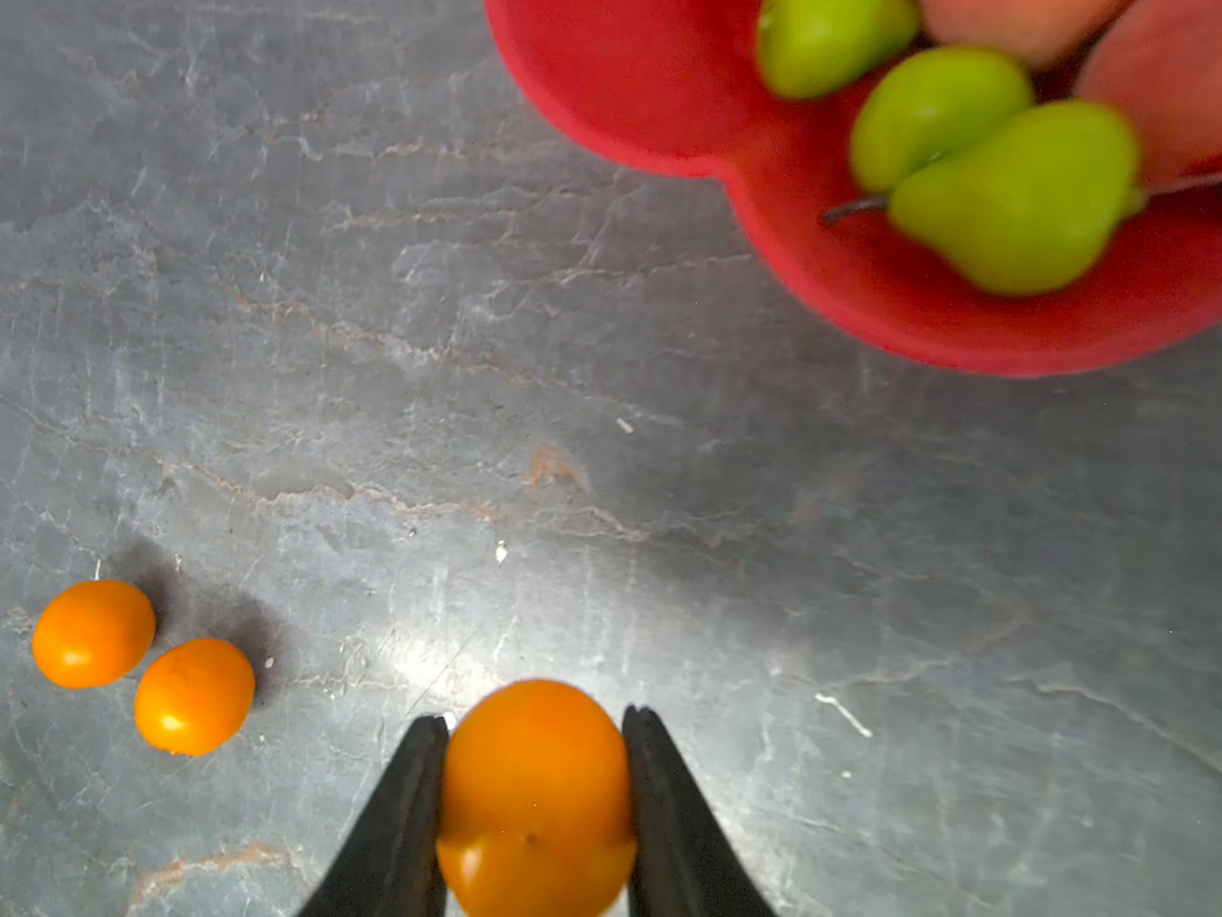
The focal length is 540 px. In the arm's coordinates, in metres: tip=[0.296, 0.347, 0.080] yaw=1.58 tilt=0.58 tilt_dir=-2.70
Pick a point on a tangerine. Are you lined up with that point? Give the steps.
Tangerine: at (535, 795)
Going straight down, the gripper lands at: (536, 741)
Gap right in the picture ≈ 0.005 m
Gap up in the picture ≈ 0.003 m
Picture right, in the arm's axes = (cos(yaw), sin(yaw)) = (cos(1.58), sin(1.58)) = (-0.009, 1.000)
Picture up, in the arm's axes = (-sin(yaw), cos(yaw)) = (-1.000, -0.009)
Move = gap right · picture right + gap up · picture up = 0.005 · (-0.009, 1.000) + 0.003 · (-1.000, -0.009) = (-0.003, 0.005) m
New position = tip + move = (0.296, 0.347) + (-0.003, 0.005) = (0.293, 0.352) m
Length of the move = √((-0.003)² + 0.005²) = 0.006 m
Lined up (within 0.02 m)? 0.006 < 0.02, so yes
